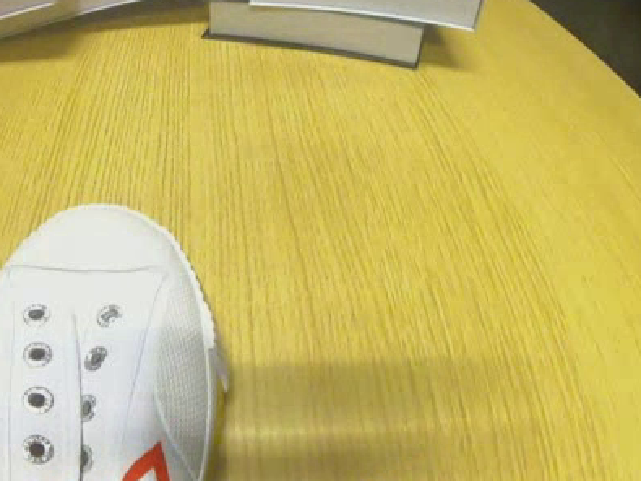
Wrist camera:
direct distance the white canvas shoe at x=99, y=342–the wooden table at x=495, y=241 (mm) = 197
true distance the point at x=132, y=225 to the point at x=166, y=309 (mm) = 43
the point at x=132, y=225 distance to camera (mm) = 184
depth to the wooden table at x=495, y=241 (mm) = 263
the white canvas shoe at x=99, y=342 depth from viewpoint (mm) = 152
camera-nearest of the point at x=133, y=130 and the point at x=166, y=309 = point at x=166, y=309
camera-to-point at x=120, y=90 distance (mm) = 318
the point at x=65, y=166 depth (from camera) (mm) = 268
